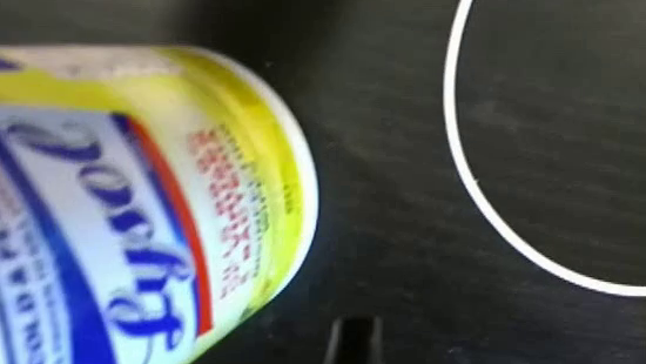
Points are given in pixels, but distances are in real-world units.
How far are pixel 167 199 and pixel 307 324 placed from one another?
137 mm

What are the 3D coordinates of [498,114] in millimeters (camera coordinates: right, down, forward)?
(65, -25, 317)

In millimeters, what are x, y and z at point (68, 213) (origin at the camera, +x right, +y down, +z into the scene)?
(-52, 7, 190)

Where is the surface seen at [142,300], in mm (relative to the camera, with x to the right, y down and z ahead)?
(-42, 28, 209)

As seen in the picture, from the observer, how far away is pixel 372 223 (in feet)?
1.106

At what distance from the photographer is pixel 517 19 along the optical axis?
1.019 feet

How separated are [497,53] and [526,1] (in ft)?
0.068

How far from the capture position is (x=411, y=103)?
32.6cm

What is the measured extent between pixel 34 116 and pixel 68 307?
4.4cm

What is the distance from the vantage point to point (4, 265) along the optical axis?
167 mm

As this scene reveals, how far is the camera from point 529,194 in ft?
1.041

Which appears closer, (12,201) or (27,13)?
(12,201)

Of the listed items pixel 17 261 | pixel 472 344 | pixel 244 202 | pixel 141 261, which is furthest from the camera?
pixel 472 344

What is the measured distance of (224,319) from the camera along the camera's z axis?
0.885 ft

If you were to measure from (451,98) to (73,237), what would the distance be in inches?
6.72

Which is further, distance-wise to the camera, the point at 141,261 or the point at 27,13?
the point at 27,13

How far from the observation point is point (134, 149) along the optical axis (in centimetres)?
22.5

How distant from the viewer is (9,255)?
0.170m

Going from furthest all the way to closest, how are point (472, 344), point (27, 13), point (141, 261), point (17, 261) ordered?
point (27, 13) > point (472, 344) > point (141, 261) > point (17, 261)

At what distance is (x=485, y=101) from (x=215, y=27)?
4.20 inches

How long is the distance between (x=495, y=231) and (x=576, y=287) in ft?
0.123

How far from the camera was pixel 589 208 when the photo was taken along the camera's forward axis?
1.022 ft

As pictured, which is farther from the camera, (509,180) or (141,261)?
(509,180)
